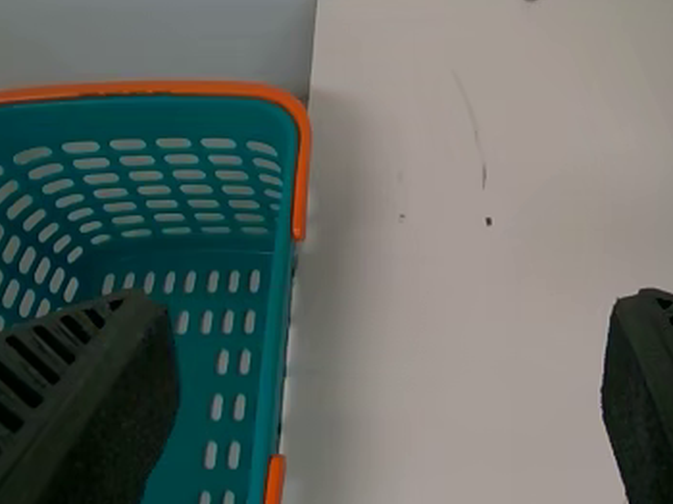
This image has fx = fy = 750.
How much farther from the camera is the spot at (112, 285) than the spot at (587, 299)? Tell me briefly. The gap is 23.0cm.
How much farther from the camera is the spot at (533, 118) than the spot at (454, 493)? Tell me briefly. The gap is 10.8cm.
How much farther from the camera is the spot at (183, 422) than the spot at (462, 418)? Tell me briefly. The gap is 17.8cm.
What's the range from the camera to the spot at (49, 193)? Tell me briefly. Roughly 61.9cm.
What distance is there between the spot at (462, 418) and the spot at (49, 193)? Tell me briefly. My estimate is 37.3cm.
